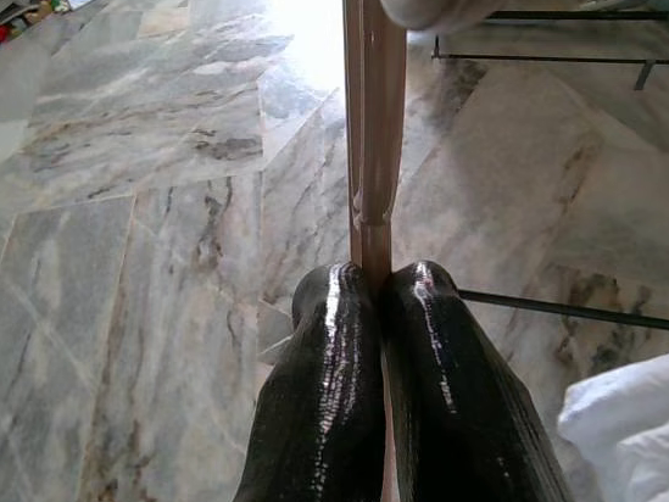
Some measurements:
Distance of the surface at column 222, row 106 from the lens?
about 1238 millimetres

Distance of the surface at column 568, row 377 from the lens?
about 811 millimetres

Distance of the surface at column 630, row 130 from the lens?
about 1017 millimetres

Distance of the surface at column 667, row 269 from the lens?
about 874 millimetres

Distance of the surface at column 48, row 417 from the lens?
about 891 millimetres

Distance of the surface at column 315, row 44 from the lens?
about 1302 millimetres

